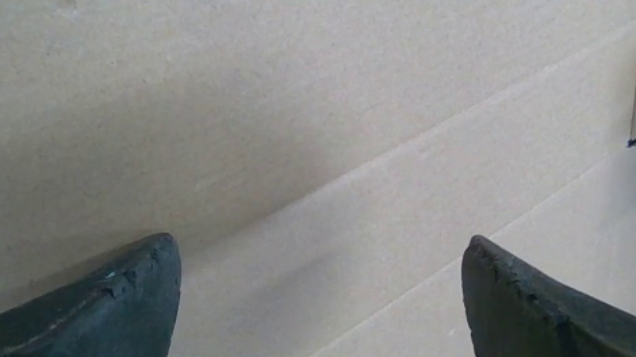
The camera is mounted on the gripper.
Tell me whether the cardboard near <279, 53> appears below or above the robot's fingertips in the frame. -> Above.
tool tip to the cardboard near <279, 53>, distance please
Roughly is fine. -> Approx. 5 cm.
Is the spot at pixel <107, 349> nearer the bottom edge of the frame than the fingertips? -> Yes.
